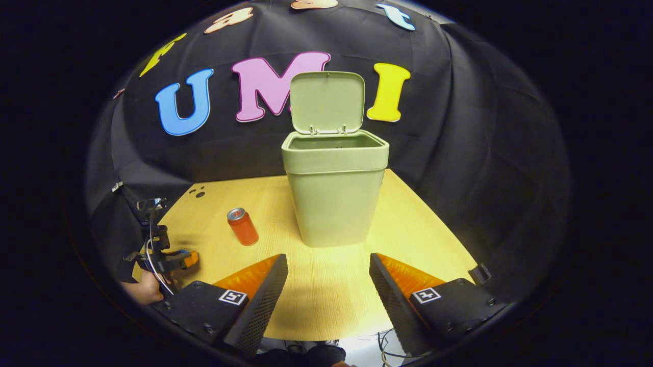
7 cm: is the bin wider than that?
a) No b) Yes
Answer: b
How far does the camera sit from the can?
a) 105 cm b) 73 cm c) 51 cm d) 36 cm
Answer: d
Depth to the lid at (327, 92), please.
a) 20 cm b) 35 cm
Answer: b
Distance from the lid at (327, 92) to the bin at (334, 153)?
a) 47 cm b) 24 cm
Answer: b
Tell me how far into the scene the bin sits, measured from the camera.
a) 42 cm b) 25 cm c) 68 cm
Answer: b
